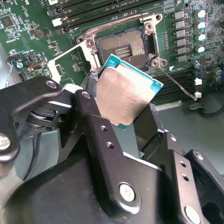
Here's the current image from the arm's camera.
From the camera's point of view, how much farther is the spot at pixel (76,59) than the spot at pixel (19,99)? A rough figure will do.

~6 inches

From the camera's point of view, how much farther is the spot at pixel (37,46) than the spot at pixel (153,173)? A rough figure will do.

~6 inches

From the camera's point of view, how much farther is the cpu at (127,93) than the spot at pixel (162,141)? A rough figure will do.

~1 inch

How far into the scene is the spot at pixel (19,88), counting from the camera? A rough figure will do.

~3 inches

Need depth of the spot at pixel (68,102) from the camera. A rough figure will do.

~4 inches

Can you estimate how far the cpu at (127,93) is from the spot at pixel (19,99)? A rough figure will do.

~3 inches

